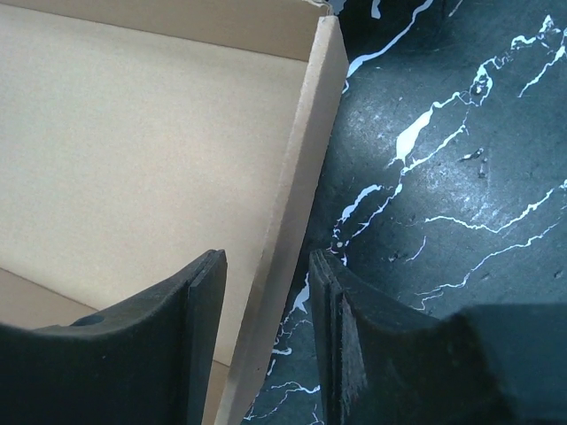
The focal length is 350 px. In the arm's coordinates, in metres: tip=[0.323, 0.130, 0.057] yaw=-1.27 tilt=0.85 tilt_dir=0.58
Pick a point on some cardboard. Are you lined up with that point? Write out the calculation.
Cardboard: pixel (164, 135)
Where the gripper would land, going straight down: (290, 241)
Offset right in the image ≈ -0.075 m
Offset up in the image ≈ 0.059 m
Image right, in the arm's axes = (cos(yaw), sin(yaw)) = (cos(-1.27), sin(-1.27)) = (0.296, -0.955)
Image up, in the arm's axes = (-sin(yaw), cos(yaw)) = (0.955, 0.296)
Move = offset right × image right + offset up × image up = -0.075 × (0.296, -0.955) + 0.059 × (0.955, 0.296) = (0.034, 0.089) m
Target = tip + move = (0.323, 0.130) + (0.034, 0.089) = (0.357, 0.219) m
Distance to move = √(0.034² + 0.089²) = 0.095 m
Lined up (within 0.02 m)? 0.095 ≥ 0.02, so no
